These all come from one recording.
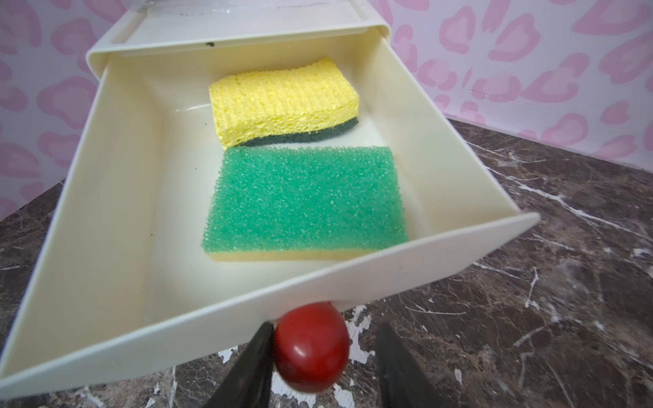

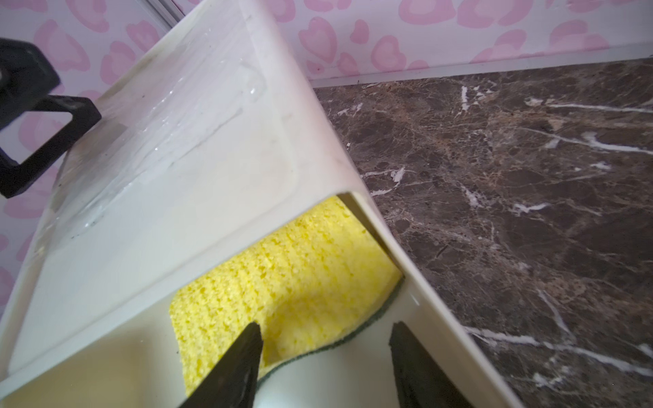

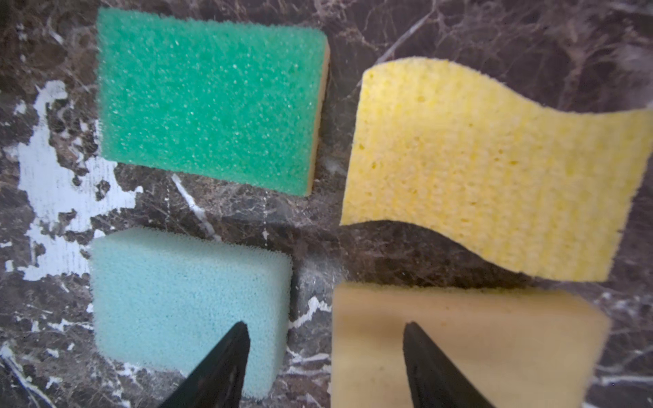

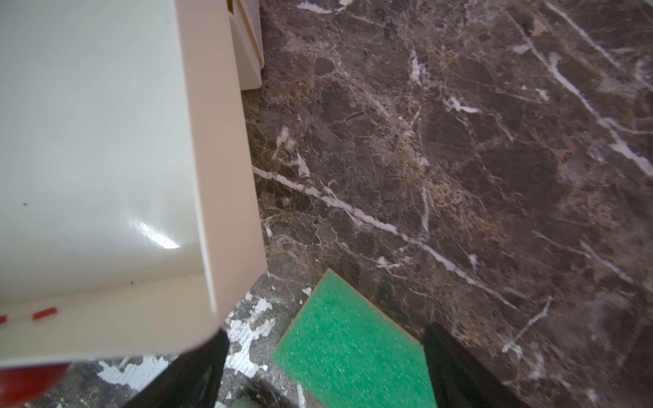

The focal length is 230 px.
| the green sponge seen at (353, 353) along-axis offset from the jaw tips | 3.6 cm |
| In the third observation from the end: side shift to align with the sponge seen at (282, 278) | 2.1 cm left |
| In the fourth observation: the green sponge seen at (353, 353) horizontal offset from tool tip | 1.9 cm right |
